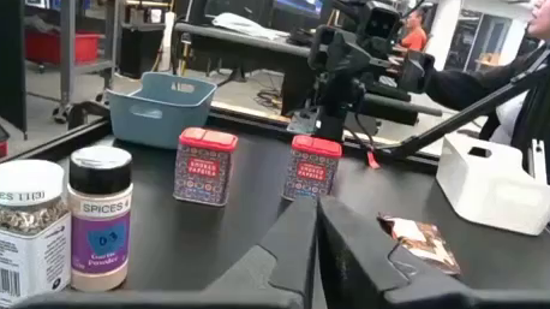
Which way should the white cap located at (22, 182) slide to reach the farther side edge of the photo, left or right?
right
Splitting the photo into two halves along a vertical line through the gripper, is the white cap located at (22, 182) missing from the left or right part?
right
